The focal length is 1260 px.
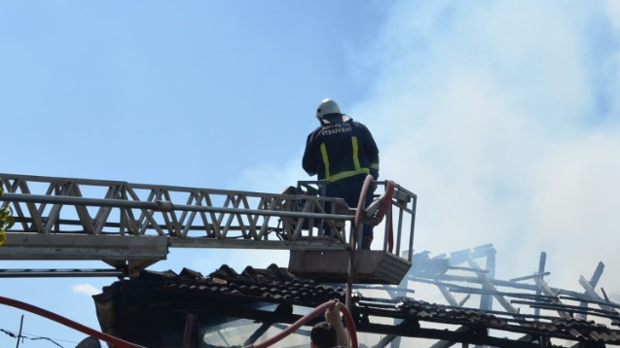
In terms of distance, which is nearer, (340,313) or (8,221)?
(8,221)

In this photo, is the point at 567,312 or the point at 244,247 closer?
the point at 244,247

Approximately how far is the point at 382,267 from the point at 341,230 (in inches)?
41.0

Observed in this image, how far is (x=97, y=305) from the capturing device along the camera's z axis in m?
14.5

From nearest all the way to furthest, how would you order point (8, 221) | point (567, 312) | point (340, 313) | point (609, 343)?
1. point (8, 221)
2. point (340, 313)
3. point (609, 343)
4. point (567, 312)

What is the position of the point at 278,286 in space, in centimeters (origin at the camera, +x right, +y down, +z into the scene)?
(-36, 129, 1451)

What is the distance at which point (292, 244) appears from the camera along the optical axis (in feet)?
50.7

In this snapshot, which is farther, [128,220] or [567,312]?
[567,312]

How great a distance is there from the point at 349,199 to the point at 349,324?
8.97 metres

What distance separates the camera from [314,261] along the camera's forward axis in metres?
15.9

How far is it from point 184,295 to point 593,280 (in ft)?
47.7

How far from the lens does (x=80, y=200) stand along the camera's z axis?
1296 cm

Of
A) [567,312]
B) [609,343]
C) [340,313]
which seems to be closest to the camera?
[340,313]

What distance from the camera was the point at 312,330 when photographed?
6761 millimetres

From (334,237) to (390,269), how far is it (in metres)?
1.04

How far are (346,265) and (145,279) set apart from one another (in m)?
2.69

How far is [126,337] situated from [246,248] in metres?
2.06

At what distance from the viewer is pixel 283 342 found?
15.7 m

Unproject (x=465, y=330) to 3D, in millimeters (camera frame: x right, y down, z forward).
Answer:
(1748, 1770, 14002)

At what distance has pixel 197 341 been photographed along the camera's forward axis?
1430 cm

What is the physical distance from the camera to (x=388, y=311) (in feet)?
45.7

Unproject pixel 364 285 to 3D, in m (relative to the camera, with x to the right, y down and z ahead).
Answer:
(0.66, 1.35, 15.18)

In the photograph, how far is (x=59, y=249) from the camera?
501 inches
